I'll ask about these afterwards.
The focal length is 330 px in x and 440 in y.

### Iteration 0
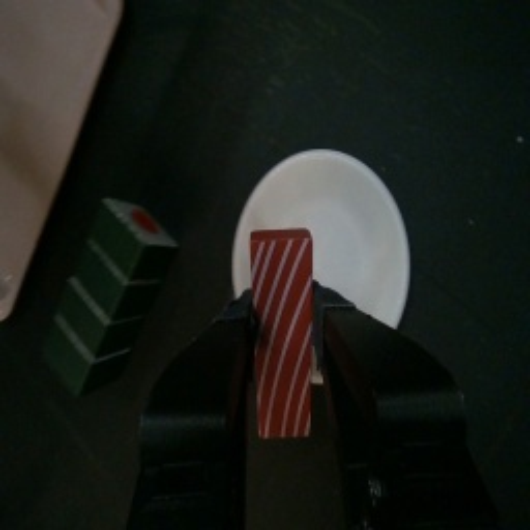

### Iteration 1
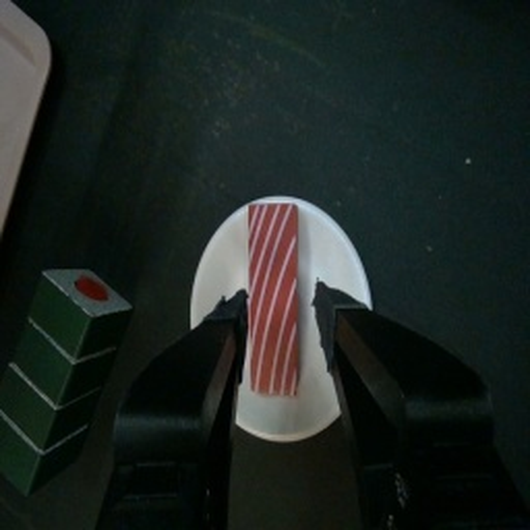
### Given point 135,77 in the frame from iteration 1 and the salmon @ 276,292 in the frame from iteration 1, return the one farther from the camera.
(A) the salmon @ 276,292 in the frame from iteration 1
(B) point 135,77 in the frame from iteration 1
(B)

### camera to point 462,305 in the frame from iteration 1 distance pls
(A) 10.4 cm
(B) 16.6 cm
(B)

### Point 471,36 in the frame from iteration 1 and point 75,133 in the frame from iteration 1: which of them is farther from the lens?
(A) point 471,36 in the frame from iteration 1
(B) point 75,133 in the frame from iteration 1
(B)

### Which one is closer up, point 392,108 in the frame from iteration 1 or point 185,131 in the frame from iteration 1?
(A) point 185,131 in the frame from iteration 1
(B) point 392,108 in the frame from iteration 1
(B)

